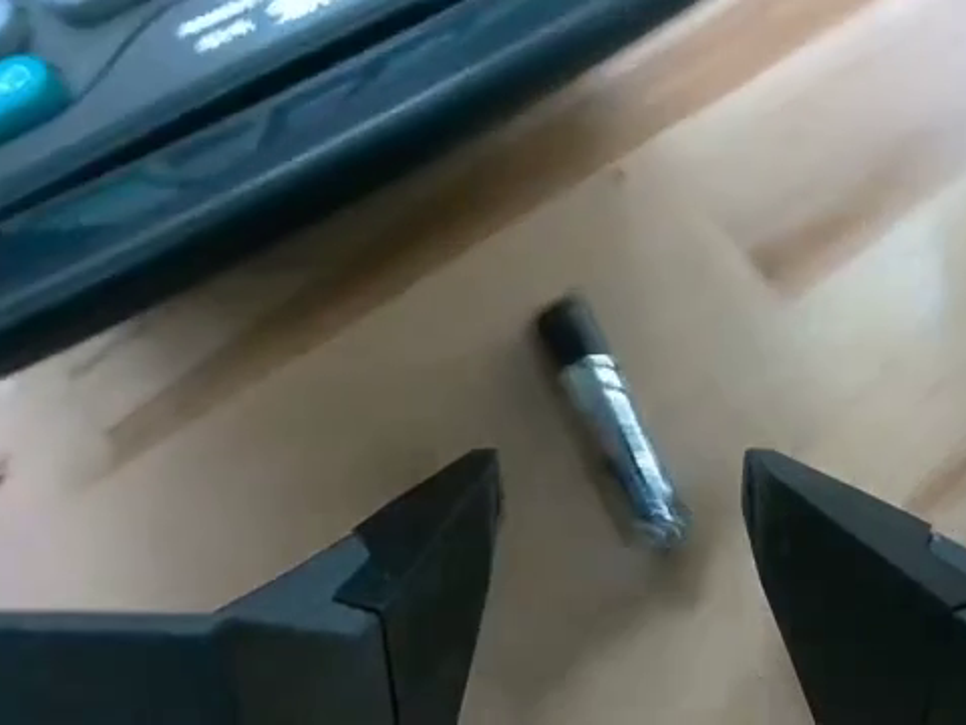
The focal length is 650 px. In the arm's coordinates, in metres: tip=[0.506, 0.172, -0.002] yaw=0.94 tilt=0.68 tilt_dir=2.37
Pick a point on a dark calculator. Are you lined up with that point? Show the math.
Dark calculator: at (224, 123)
Where the gripper would land if lowered straight down: (630, 482)
Offset right in the image ~ -0.060 m
Offset up in the image ~ 0.042 m
Image right, in the arm's axes = (cos(yaw), sin(yaw)) = (cos(0.94), sin(0.94)) = (0.590, 0.808)
Image up, in the arm's axes = (-sin(yaw), cos(yaw)) = (-0.808, 0.590)
Move = offset right * image right + offset up * image up = -0.060 * (0.590, 0.808) + 0.042 * (-0.808, 0.590) = (-0.069, -0.024) m
Goal = tip + move = (0.506, 0.172) + (-0.069, -0.024) = (0.437, 0.148) m
Length of the move = sqrt((-0.069)**2 + (-0.024)**2) = 0.073 m
Lined up (within 0.02 m)? 0.073 >= 0.02, so no
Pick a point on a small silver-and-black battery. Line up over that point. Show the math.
Small silver-and-black battery: at (610, 421)
Where the gripper would land if lowered straight down: (630, 482)
Offset right in the image ~ -0.003 m
Offset up in the image ~ 0.010 m
Image right, in the arm's axes = (cos(yaw), sin(yaw)) = (cos(0.94), sin(0.94)) = (0.590, 0.808)
Image up, in the arm's axes = (-sin(yaw), cos(yaw)) = (-0.808, 0.590)
Move = offset right * image right + offset up * image up = -0.003 * (0.590, 0.808) + 0.010 * (-0.808, 0.590) = (-0.010, 0.003) m
Goal = tip + move = (0.506, 0.172) + (-0.010, 0.003) = (0.496, 0.175) m
Length of the move = sqrt((-0.010)**2 + 0.003**2) = 0.010 m
Already lined up (within 0.02 m)? 0.010 < 0.02, so yes
